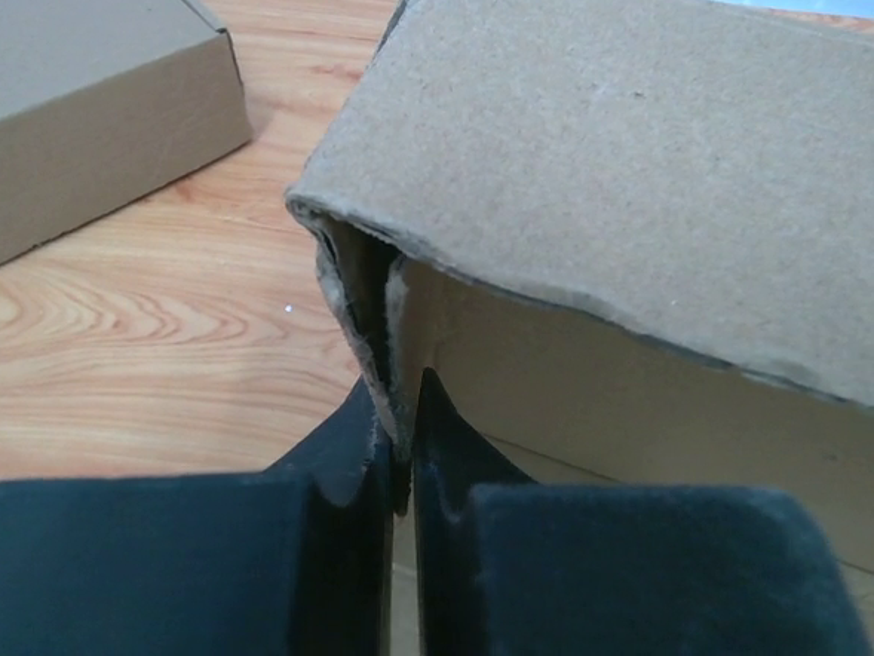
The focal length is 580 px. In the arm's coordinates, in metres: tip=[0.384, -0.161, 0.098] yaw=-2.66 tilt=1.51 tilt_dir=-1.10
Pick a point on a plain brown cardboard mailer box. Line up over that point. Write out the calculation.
Plain brown cardboard mailer box: at (83, 80)
Going straight down, the gripper lands at: (405, 377)
Error right in the image ≈ -0.140 m
Error up in the image ≈ 0.147 m
Image right, in the arm's axes = (cos(yaw), sin(yaw)) = (cos(-2.66), sin(-2.66)) = (-0.886, -0.463)
Image up, in the arm's axes = (-sin(yaw), cos(yaw)) = (0.463, -0.886)
Move = error right · image right + error up · image up = -0.140 · (-0.886, -0.463) + 0.147 · (0.463, -0.886) = (0.192, -0.065) m
Target = tip + move = (0.384, -0.161) + (0.192, -0.065) = (0.576, -0.226) m
Distance to move = √(0.192² + (-0.065)²) = 0.203 m
Lined up before the move (within 0.02 m)? 0.203 ≥ 0.02, so no
